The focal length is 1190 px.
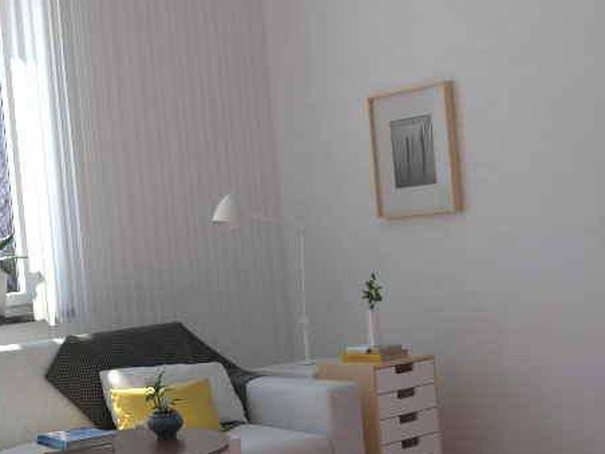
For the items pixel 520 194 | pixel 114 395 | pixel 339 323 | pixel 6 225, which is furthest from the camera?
pixel 339 323

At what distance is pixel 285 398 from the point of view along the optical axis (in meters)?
4.47

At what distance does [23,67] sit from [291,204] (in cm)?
150

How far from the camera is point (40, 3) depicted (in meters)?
4.81

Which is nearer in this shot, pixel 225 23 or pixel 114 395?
pixel 114 395

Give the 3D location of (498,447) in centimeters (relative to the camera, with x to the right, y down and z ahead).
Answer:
(78, 89, 482)

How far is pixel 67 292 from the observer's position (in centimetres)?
481

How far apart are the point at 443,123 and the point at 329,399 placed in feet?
4.17

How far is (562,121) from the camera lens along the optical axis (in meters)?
4.51

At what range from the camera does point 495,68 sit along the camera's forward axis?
4.72 m

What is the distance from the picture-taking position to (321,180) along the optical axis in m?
5.48

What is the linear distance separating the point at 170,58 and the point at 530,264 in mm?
1791

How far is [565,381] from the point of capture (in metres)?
4.57

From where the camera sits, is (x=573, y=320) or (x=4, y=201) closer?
(x=573, y=320)

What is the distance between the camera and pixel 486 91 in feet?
15.6

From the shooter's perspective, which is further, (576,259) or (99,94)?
(99,94)

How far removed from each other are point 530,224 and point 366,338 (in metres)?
1.04

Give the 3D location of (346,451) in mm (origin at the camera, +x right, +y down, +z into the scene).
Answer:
(157, 819, 4326)

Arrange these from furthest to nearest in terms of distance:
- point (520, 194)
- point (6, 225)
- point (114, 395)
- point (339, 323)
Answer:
point (339, 323) > point (6, 225) > point (520, 194) > point (114, 395)

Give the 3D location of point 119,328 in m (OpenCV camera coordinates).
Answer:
(-0.77, 0.43, 4.95)

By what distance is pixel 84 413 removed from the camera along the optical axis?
4397mm

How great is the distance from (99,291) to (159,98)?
899 mm

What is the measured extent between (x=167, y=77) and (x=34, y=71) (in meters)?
0.66
